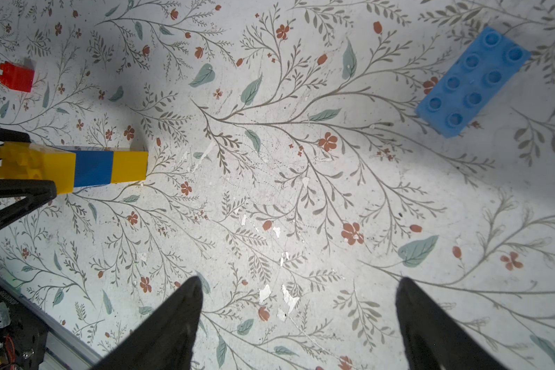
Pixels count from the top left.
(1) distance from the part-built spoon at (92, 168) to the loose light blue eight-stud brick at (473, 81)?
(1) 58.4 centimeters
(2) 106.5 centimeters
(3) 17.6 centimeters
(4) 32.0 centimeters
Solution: 4
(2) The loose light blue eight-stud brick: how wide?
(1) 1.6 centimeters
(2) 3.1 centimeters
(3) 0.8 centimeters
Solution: 2
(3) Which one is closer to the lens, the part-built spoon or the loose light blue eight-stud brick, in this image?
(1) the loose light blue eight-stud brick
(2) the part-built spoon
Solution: 1
